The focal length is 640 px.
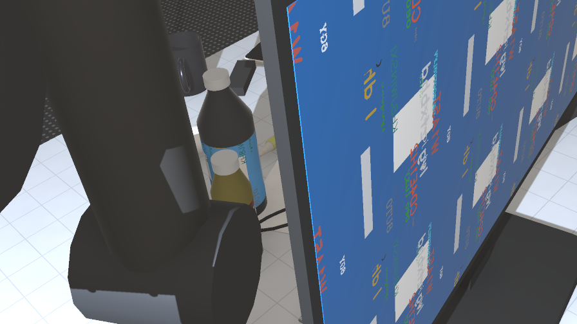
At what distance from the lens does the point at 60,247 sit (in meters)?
0.82

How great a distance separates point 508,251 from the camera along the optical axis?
0.72 meters

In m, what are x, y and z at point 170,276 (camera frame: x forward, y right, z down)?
(0.453, -0.083, 0.081)

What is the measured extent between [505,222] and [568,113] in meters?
0.25

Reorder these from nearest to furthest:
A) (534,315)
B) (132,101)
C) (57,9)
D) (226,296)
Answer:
(57,9) < (132,101) < (226,296) < (534,315)

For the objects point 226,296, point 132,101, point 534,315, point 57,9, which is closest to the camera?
point 57,9

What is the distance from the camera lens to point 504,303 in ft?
2.19

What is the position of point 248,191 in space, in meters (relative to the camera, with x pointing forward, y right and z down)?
(0.712, -0.045, 0.033)

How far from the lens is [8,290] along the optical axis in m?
0.78

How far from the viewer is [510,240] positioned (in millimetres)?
735

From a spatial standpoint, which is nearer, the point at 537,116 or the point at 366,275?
the point at 366,275

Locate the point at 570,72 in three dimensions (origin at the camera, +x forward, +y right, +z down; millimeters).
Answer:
(745, 328, -104)

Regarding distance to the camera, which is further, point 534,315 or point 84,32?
point 534,315

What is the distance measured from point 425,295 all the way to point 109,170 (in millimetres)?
269

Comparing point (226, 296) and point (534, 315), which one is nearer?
point (226, 296)

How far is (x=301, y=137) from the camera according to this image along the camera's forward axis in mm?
284

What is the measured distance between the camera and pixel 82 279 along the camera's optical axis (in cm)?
47.3

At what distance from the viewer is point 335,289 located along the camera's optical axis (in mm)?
362

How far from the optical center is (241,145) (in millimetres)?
758

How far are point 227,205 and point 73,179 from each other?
0.53m

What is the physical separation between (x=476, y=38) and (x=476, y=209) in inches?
7.36

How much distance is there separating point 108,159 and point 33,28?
0.462ft

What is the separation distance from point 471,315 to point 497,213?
0.363 ft
